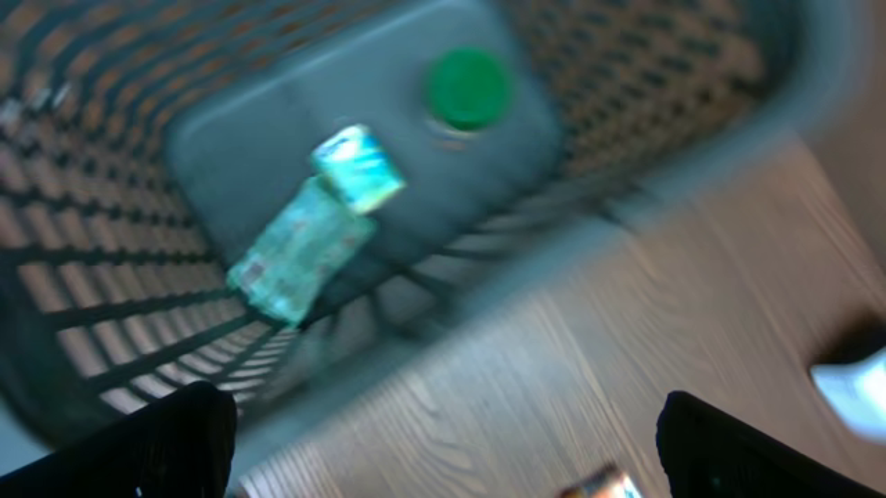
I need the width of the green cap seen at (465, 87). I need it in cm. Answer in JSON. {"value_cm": 7.0}
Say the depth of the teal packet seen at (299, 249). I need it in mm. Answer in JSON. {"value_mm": 403}
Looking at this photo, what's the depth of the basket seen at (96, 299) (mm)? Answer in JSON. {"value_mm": 235}
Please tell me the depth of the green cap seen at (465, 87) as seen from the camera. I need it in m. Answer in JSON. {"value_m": 0.370}
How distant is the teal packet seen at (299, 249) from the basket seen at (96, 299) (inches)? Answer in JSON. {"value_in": 7.0}
